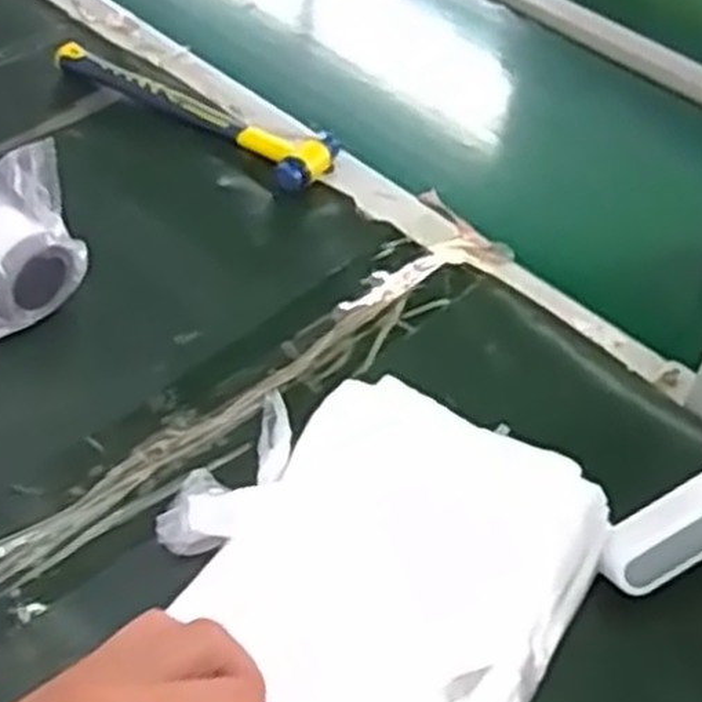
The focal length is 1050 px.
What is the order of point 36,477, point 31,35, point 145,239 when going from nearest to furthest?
1. point 36,477
2. point 145,239
3. point 31,35

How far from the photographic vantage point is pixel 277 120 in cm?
81.0

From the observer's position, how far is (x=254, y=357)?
63.4cm

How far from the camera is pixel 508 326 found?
64.8cm

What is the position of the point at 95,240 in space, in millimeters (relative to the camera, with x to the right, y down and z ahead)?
(-172, -74, 696)

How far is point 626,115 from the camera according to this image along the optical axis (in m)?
1.85

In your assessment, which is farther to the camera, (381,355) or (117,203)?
(117,203)

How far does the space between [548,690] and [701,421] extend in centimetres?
19.5

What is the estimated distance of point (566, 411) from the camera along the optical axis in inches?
23.73

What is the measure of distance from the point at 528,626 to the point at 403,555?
0.07m

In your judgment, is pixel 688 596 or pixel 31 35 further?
pixel 31 35

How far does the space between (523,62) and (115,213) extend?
1429 millimetres

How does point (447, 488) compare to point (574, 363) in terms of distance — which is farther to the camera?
point (574, 363)

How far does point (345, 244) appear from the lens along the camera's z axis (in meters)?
0.72

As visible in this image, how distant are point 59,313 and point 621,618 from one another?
14.73 inches

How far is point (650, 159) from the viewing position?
1824 mm

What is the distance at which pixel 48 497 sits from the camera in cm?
55.9

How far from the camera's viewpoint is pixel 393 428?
0.55 metres

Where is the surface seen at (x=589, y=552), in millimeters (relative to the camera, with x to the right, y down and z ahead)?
(117, 99, 520)

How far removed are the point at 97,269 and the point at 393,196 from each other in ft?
0.71

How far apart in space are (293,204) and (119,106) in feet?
0.58

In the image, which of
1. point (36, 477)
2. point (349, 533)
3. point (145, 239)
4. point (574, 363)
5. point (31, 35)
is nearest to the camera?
point (349, 533)

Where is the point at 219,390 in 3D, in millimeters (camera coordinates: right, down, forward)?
(-77, 23, 616)
